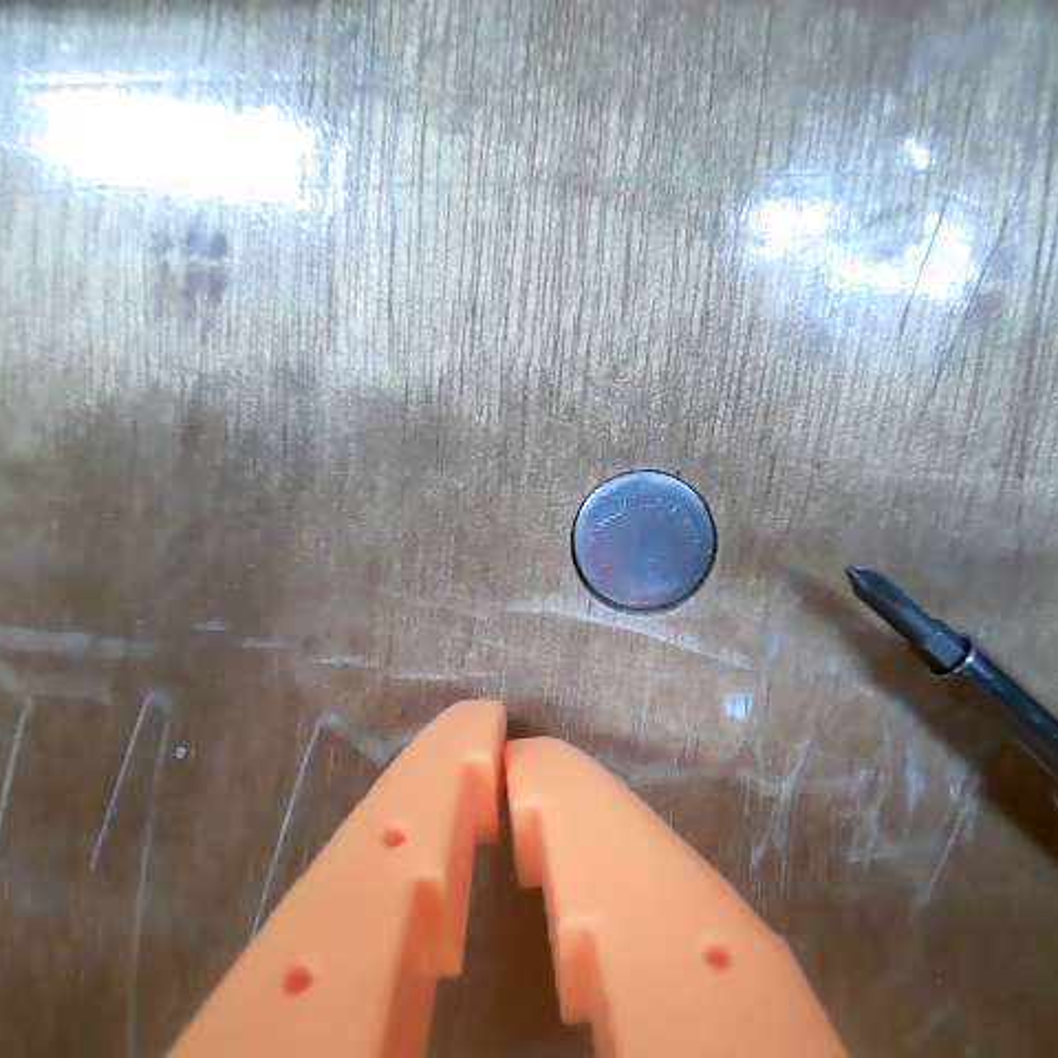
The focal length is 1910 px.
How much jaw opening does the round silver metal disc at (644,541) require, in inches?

0.5 in

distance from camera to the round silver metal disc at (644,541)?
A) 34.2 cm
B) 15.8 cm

B)

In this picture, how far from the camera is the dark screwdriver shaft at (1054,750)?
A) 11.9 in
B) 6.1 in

B)

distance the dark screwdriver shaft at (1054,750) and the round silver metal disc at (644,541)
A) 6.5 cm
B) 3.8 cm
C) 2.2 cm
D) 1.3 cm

B)

